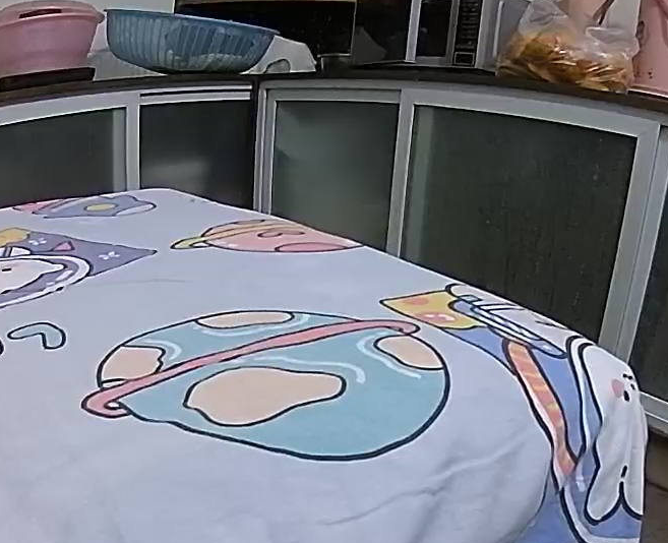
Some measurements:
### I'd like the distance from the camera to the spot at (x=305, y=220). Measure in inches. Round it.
70 in

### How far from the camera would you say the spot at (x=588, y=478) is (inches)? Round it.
14 in

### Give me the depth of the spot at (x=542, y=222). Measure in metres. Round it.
1.23 m

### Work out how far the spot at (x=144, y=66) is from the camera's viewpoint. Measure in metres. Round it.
1.70 m

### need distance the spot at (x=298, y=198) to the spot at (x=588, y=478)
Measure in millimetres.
1498 mm

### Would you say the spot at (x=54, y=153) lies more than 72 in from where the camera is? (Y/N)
N

